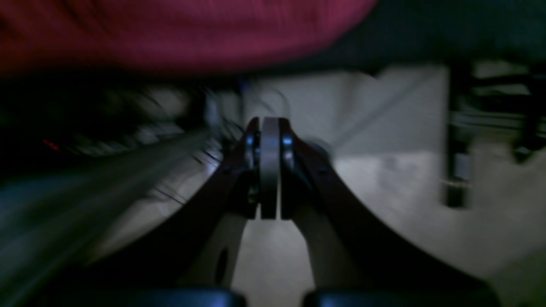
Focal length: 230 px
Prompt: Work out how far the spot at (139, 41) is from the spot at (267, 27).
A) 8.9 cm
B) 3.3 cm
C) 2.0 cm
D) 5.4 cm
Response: A) 8.9 cm

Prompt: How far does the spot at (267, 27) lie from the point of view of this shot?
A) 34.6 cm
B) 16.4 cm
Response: B) 16.4 cm

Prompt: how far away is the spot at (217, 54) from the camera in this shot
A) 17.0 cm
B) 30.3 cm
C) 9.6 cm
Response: A) 17.0 cm

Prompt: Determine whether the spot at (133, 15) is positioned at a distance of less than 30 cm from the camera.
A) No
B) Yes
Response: B) Yes

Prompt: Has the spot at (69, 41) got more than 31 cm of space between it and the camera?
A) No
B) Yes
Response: A) No

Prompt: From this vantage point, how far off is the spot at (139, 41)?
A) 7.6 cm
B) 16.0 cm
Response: B) 16.0 cm

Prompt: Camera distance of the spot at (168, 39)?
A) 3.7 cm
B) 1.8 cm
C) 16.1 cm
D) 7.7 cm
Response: C) 16.1 cm

